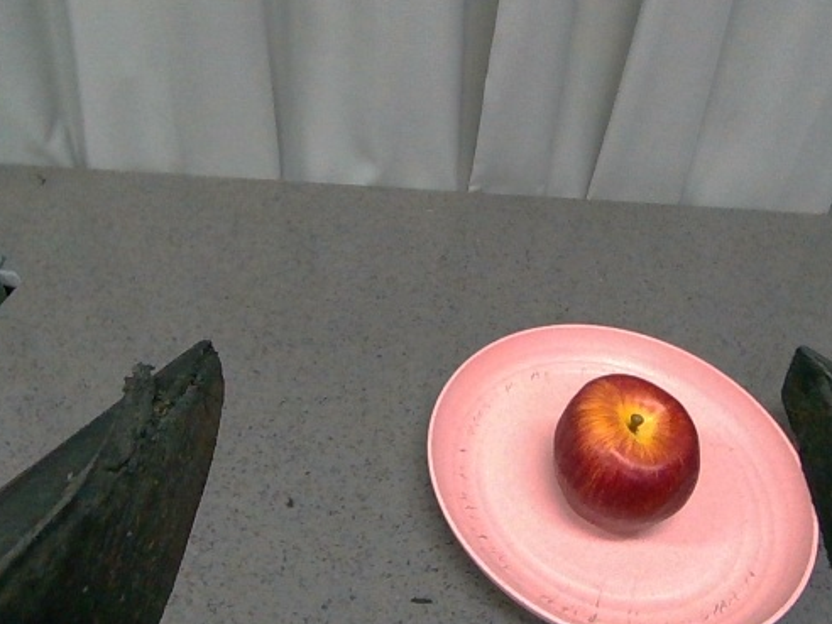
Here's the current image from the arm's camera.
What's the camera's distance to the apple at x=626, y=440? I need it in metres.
0.350 m.

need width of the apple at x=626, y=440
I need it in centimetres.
7.4 cm.

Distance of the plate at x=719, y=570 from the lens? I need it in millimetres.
365 mm.

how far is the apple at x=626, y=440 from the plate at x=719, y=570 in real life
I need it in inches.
3.8 in.

